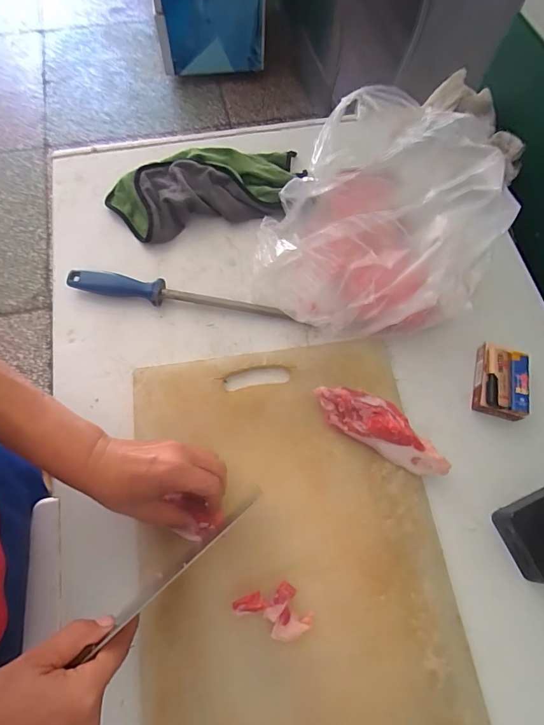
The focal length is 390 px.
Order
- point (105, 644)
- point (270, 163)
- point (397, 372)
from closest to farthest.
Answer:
point (105, 644) < point (397, 372) < point (270, 163)

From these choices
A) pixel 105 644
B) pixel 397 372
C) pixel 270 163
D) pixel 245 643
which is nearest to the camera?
pixel 105 644

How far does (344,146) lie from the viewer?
662mm

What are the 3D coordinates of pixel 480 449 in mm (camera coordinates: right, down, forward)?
(263, 110, 496)

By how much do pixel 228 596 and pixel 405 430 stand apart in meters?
0.260

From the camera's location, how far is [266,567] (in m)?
0.421

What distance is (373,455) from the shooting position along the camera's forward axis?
1.526 feet

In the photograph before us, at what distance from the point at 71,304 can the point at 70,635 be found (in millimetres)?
391

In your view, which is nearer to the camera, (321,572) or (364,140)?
(321,572)

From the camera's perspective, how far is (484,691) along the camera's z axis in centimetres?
39.3

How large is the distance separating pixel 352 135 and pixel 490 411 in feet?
1.609

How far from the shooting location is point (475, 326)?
1.770 feet

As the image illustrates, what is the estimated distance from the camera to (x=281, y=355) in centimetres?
50.7

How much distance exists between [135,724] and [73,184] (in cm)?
68.9

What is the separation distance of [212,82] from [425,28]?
116.1 cm

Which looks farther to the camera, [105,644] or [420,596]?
[420,596]

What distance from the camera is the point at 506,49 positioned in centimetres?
64.8

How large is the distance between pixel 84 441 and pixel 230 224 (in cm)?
38.4

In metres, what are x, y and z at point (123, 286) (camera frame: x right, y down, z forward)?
(-0.199, -0.102, 0.523)

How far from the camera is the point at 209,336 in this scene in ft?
1.718

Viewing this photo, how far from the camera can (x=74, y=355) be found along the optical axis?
1.680ft

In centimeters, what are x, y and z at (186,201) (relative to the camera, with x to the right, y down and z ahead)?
(-12.3, -23.2, 56.4)

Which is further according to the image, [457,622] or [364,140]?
[364,140]
